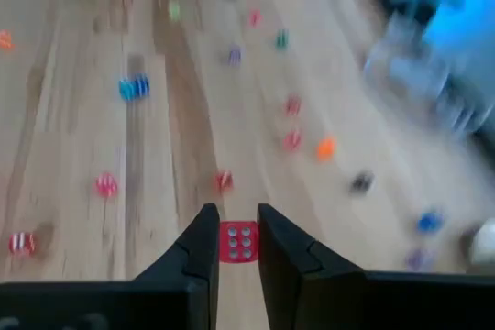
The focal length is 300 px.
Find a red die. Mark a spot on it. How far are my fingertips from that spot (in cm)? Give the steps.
Where the fingertips would meet: pixel (236, 215), depth ≈ 10.9 cm
Red die: pixel (239, 232), depth ≈ 9.7 cm
Forward = object depth − fingertip depth = 9.7 − 10.9 = -1.2 cm
Right of the fingertips ≈ 0.0 cm
Down from the fingertips ≈ 0.4 cm
Total distance = √(forward² + right² + down²) = √((-1.2)² + 0.0² + 0.4²) = 1.3 cm
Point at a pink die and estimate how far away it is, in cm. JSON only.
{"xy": [106, 186], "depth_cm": 26.8}
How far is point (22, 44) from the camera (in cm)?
34.5
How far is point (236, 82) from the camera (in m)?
0.366
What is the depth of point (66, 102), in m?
0.312
